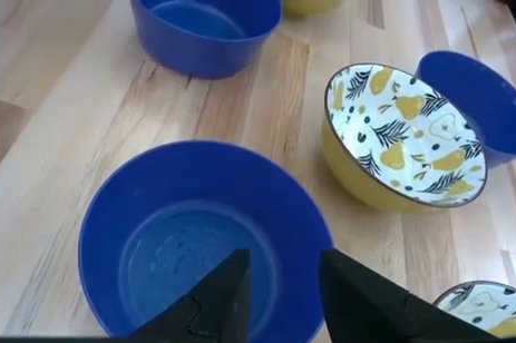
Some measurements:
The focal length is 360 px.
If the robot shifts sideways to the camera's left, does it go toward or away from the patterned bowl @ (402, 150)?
away from
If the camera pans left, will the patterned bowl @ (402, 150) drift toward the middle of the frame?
no
